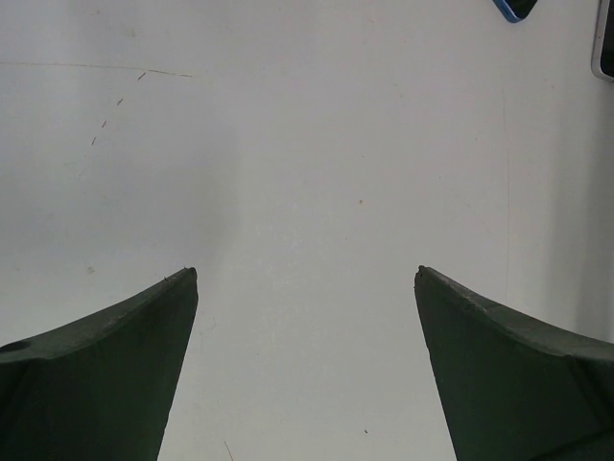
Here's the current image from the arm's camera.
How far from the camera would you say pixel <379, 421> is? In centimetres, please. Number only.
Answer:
30.4
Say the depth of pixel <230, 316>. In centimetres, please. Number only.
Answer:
24.8
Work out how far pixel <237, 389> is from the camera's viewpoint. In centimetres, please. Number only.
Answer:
25.3
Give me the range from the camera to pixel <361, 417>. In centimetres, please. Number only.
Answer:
29.6
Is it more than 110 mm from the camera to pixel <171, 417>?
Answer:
Yep
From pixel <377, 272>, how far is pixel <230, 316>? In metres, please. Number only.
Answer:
0.116
